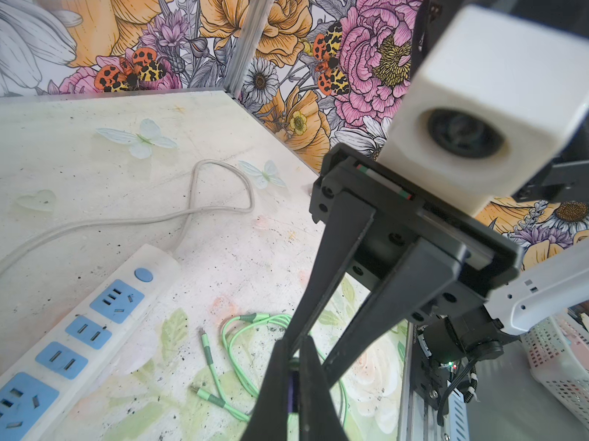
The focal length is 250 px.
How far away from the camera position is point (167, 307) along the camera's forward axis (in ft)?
0.988

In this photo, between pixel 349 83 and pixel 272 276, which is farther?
pixel 349 83

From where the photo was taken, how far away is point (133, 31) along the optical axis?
1.534 feet

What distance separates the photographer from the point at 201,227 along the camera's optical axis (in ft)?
1.295

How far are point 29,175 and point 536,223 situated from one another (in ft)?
3.206

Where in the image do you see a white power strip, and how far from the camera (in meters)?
(65,343), 0.217 meters

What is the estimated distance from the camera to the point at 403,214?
0.378 feet

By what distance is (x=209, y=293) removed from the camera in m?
0.336

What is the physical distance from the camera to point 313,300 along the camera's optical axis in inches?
4.62

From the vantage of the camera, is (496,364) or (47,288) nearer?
(47,288)

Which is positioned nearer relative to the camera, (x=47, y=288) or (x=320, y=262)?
(x=320, y=262)

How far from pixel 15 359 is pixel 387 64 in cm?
76.1

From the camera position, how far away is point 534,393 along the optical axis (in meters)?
0.574

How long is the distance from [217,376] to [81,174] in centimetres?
31.3

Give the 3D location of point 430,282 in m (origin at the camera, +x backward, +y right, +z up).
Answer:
(-0.104, 0.057, -0.024)

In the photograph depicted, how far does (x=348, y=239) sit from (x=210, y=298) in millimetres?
271

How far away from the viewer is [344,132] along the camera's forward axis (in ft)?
2.327

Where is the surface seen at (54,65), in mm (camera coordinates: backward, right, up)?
(-406, -398, 241)
